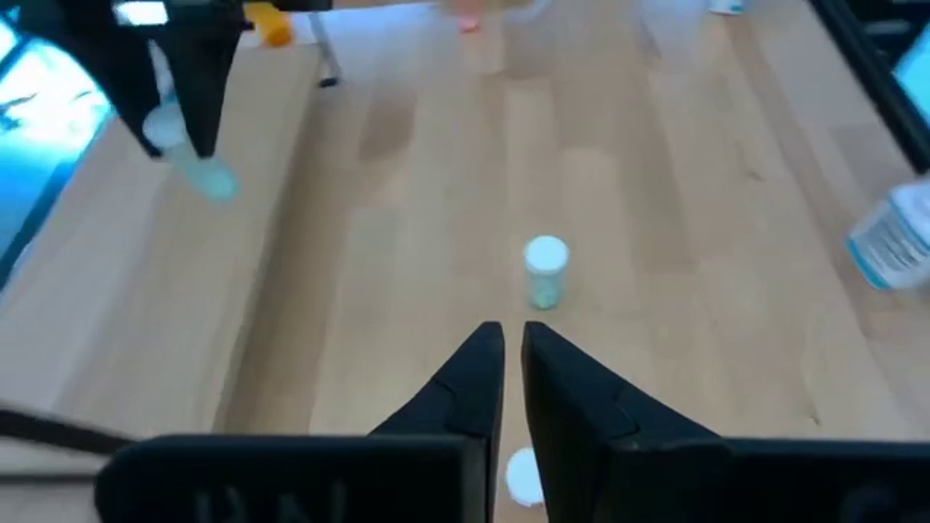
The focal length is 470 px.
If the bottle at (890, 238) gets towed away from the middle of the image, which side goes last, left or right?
left
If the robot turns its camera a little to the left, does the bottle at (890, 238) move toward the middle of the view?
no
